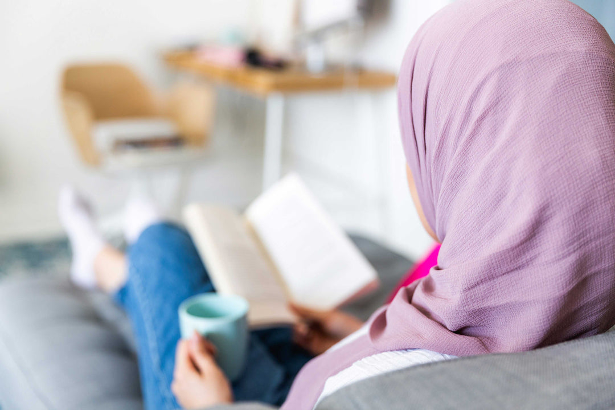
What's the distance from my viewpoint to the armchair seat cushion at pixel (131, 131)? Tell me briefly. The armchair seat cushion at pixel (131, 131) is at a depth of 312 centimeters.
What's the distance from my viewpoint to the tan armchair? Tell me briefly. The tan armchair is at a depth of 338 centimeters.
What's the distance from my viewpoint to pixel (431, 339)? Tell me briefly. Pixel (431, 339) is at a depth of 122 centimeters.
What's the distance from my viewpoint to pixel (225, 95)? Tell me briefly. Pixel (225, 95) is at a depth of 384 centimeters.
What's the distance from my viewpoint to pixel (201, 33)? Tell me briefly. Pixel (201, 33) is at a depth of 372 centimeters.
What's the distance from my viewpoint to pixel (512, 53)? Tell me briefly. Pixel (512, 53) is at a depth of 122 centimeters.
